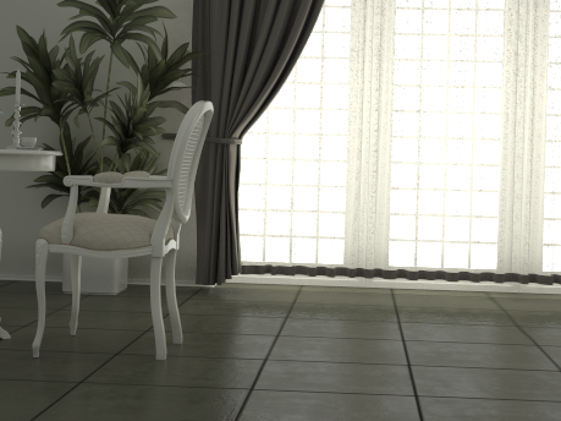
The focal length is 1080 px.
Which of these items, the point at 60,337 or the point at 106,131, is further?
the point at 106,131

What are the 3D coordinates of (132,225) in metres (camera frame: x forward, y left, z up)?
(4.44, 0.60, -0.06)

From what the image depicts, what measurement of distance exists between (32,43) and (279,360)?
2.99m

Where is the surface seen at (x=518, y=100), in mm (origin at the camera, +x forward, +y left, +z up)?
(6719, -1496, 687)

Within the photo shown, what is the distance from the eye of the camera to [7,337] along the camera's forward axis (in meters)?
4.80

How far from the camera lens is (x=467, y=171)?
677 cm

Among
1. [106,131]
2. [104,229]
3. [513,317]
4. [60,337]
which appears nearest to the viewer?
[104,229]

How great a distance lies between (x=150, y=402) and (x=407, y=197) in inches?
137

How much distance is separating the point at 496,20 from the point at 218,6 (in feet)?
5.72

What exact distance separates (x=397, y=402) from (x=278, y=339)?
4.27ft

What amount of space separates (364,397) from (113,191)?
3.13m

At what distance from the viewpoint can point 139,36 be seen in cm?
628

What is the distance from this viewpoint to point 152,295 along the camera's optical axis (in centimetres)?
442

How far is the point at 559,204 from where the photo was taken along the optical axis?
6.75m

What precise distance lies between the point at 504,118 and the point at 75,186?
10.7 ft

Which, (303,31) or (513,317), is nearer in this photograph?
(513,317)

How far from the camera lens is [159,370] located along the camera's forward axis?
4.18 m

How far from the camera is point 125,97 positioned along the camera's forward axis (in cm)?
639

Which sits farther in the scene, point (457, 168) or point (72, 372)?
point (457, 168)

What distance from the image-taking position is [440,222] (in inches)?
267

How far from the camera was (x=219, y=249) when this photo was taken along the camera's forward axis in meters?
6.65

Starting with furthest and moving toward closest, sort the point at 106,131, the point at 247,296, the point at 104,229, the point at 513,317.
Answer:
1. the point at 106,131
2. the point at 247,296
3. the point at 513,317
4. the point at 104,229

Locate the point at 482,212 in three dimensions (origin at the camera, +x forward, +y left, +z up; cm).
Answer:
(669, -125, -1)
